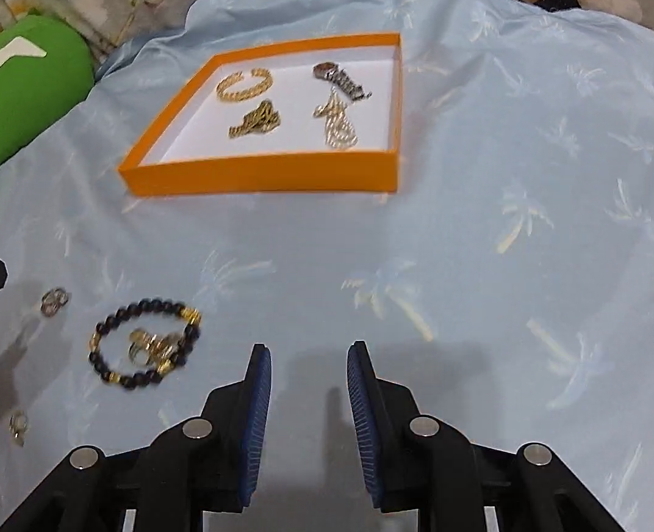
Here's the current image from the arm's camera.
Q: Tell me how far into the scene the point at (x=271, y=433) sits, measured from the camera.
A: About 0.149m
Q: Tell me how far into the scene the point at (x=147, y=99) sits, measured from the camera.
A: About 0.385m
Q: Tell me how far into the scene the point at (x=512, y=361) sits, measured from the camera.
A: About 0.151m
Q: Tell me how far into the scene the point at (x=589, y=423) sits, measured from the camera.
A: About 0.124m
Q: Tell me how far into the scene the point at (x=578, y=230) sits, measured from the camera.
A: About 0.187m
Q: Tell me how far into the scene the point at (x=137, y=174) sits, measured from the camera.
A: About 0.249m
